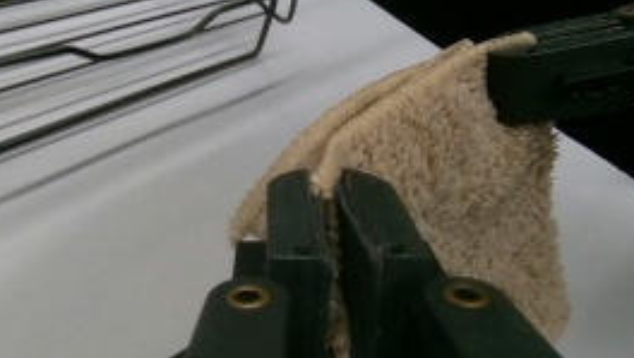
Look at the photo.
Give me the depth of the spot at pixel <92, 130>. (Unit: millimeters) around 242 mm
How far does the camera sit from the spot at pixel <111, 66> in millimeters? around 277 mm
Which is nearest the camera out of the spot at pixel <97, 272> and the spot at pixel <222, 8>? the spot at pixel <97, 272>
